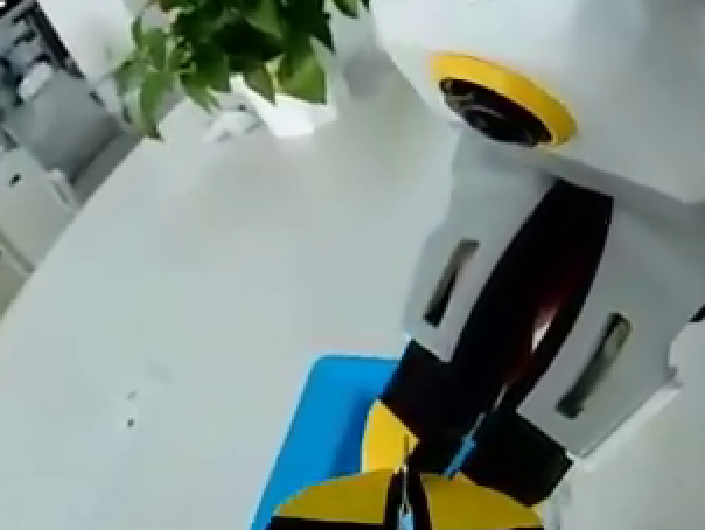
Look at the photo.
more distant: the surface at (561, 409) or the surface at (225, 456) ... surface at (225, 456)
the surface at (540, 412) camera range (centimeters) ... 11.1
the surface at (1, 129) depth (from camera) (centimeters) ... 234.1
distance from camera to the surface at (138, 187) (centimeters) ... 84.7
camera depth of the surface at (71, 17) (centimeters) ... 261.8
